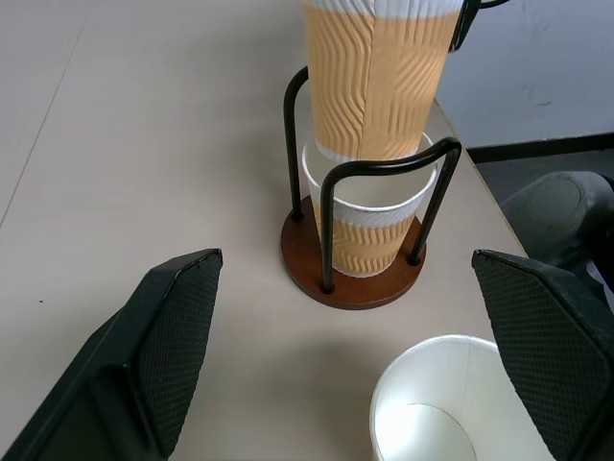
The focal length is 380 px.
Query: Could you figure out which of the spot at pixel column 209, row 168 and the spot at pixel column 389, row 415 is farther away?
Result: The spot at pixel column 209, row 168 lies farther out.
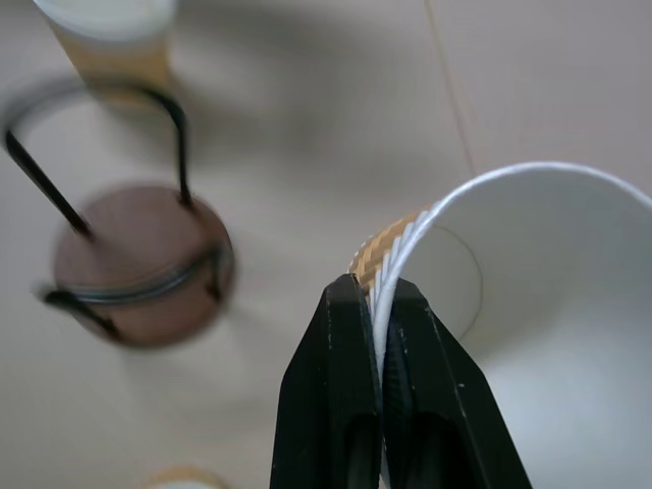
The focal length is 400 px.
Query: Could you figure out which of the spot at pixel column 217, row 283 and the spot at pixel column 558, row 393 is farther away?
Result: The spot at pixel column 217, row 283 lies farther out.
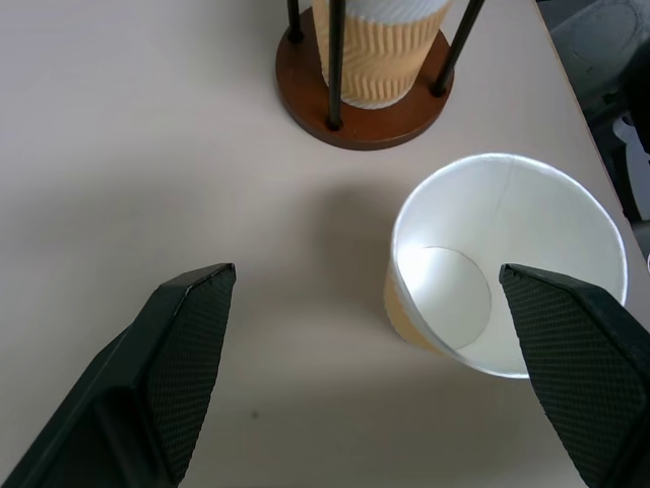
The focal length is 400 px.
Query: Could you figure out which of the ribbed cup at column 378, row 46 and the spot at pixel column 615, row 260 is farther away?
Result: The ribbed cup at column 378, row 46 lies farther out.
